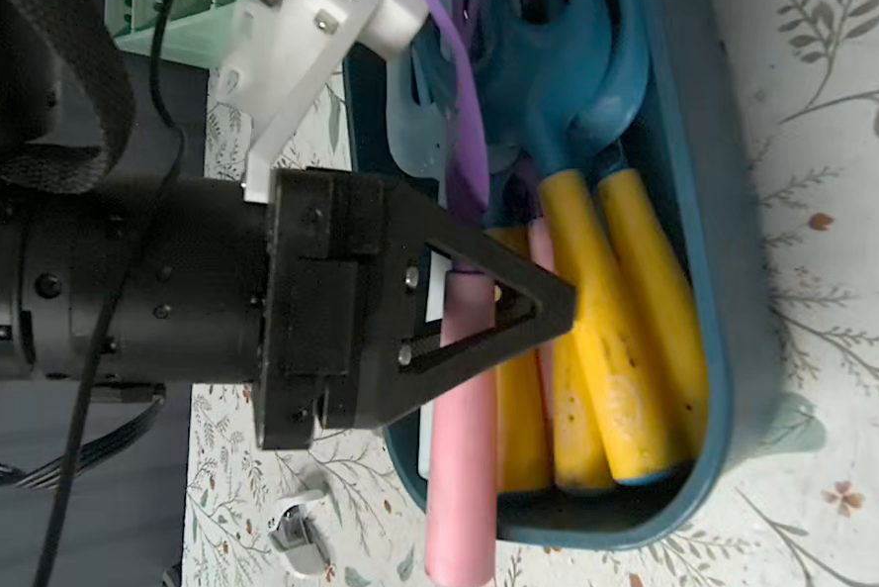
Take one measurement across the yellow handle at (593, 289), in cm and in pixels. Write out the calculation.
Actual size ≈ 10.4 cm
Endpoints: (555, 174), (654, 475)
Size in pixels = √((654 - 555)² + (475 - 174)²) = 317 px
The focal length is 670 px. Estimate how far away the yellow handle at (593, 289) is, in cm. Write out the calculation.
Depth = focal length × actual size / size in pixels = 670 × 10.4 / 317 = 22.0 cm
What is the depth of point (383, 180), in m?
0.179
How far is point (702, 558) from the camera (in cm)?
25.3
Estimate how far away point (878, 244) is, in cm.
20.9
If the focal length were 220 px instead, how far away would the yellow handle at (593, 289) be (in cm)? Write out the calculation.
Depth = focal length × actual size / size in pixels = 220 × 10.4 / 317 = 7.2 cm
